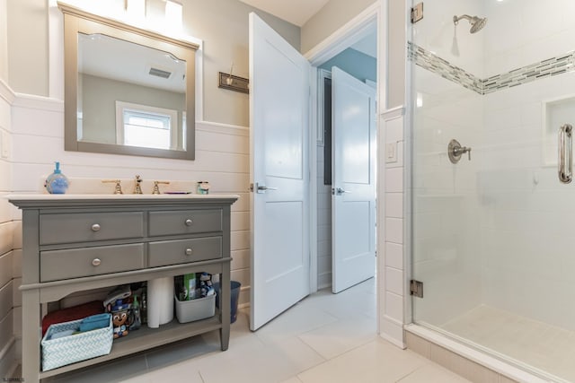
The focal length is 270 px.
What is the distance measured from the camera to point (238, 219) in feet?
6.77

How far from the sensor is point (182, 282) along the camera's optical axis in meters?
1.59

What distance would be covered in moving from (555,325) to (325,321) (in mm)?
1470

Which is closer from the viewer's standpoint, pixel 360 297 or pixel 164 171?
pixel 164 171

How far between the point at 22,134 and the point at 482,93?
9.81 feet

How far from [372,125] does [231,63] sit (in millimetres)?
1549

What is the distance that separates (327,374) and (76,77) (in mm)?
2090

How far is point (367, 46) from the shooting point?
9.06 feet

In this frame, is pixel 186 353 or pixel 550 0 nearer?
pixel 186 353

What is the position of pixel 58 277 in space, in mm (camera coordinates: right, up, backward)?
(-943, -356, -1106)

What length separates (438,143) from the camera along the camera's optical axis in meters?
1.76

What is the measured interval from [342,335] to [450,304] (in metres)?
0.76

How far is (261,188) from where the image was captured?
1766 mm

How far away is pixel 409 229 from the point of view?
159cm

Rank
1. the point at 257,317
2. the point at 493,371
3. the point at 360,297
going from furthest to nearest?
the point at 360,297
the point at 257,317
the point at 493,371

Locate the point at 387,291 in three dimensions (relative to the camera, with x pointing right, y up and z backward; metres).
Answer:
(0.62, -0.62, -1.66)

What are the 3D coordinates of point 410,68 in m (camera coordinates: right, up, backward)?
(0.73, 0.73, -1.60)

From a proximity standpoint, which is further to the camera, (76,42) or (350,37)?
(350,37)

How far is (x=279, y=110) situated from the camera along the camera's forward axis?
1971 millimetres

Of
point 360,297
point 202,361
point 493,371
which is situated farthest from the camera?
point 360,297

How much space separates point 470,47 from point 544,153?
0.90 meters

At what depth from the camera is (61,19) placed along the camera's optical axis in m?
1.49

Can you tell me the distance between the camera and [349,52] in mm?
2760
